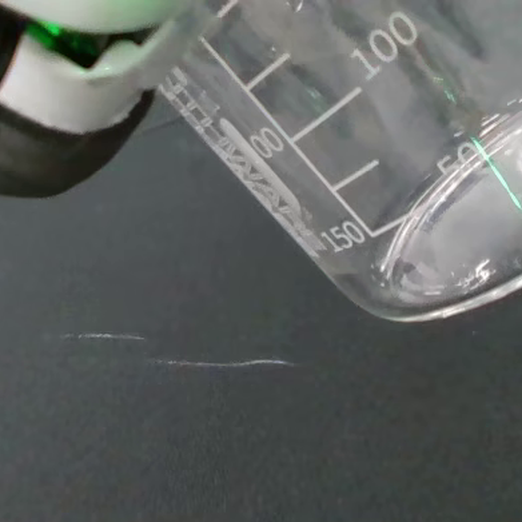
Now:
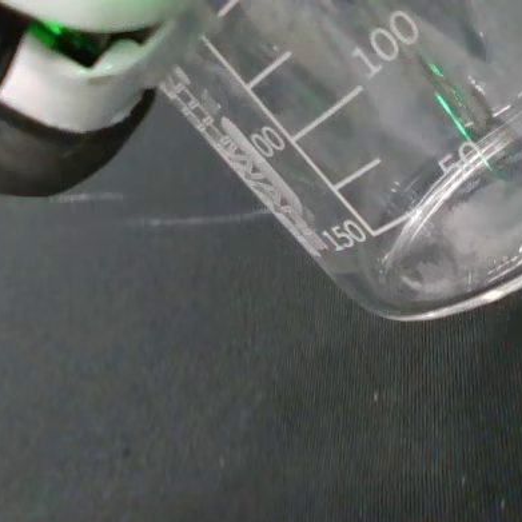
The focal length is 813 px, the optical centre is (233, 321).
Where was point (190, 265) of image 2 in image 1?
[202, 398]
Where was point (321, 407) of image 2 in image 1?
[304, 506]
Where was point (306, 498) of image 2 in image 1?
out of view
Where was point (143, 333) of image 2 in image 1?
[169, 448]
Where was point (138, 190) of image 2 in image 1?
[154, 336]
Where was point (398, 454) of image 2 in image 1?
out of view
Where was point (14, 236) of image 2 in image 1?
[50, 365]
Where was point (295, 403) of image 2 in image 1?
[286, 503]
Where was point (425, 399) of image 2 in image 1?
[373, 503]
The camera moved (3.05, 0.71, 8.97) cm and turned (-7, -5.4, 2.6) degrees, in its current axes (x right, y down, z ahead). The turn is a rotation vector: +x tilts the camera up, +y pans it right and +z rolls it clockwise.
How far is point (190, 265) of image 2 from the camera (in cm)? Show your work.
In image 1: (202, 398)
Lens distortion: small
With the camera's turn undone = (202, 398) rotated by (7, 5.4, -2.6) degrees = (280, 298)
Parallax in x = 280 - 190 = 90 px
Pixels from centre = 280 - 233 = 47 px
Depth = (focal length * move right - pixels from centre * move ahead) / parallax = (813 * 3.05 - 47 * 8.97) / 90 = (2479.65 - 421.59) / 90 = 2058.06 / 90 = 22.9 cm
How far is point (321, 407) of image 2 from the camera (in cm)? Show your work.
In image 1: (304, 506)
Lens distortion: small
With the camera's turn undone = (304, 506) rotated by (7, 5.4, -2.6) degrees = (386, 400)
Parallax in x = 386 - 321 = 65 px
Pixels from centre = 386 - 233 = 153 px
Depth = (focal length * move right - pixels from centre * move ahead) / parallax = (813 * 3.05 - 153 * 8.97) / 65 = (2479.65 - 1372.41) / 65 = 1107.24 / 65 = 17.0 cm
